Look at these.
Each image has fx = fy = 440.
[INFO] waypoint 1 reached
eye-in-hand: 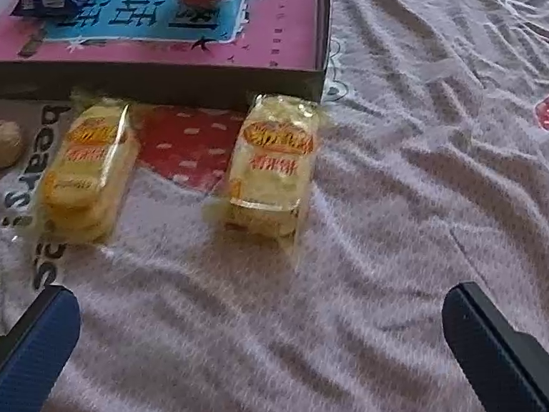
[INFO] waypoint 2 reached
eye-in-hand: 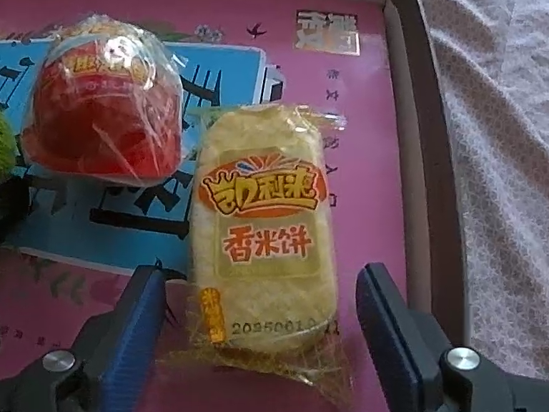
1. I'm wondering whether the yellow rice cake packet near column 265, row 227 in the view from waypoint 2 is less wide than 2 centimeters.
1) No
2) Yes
1
